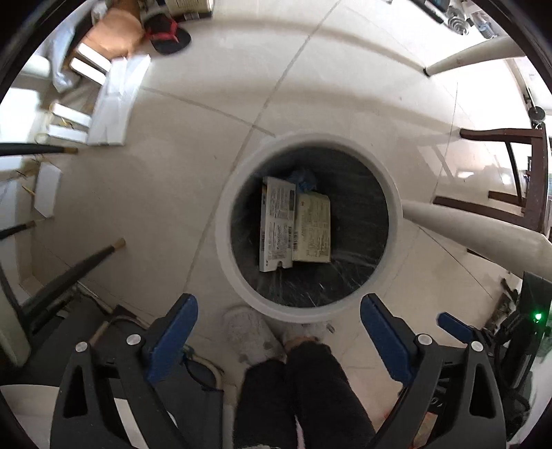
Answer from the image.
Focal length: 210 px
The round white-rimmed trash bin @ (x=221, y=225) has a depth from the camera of 9 inches.
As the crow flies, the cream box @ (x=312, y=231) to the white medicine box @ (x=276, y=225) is 3 inches.
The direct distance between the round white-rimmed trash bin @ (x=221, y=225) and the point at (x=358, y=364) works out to 33 inches.
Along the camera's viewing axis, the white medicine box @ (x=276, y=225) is 13 inches out.
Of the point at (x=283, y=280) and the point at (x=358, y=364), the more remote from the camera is the point at (x=358, y=364).
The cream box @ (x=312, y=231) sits 15 inches from the camera.
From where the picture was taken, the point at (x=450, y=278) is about 27 inches away.
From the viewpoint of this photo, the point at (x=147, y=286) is 20 inches away.
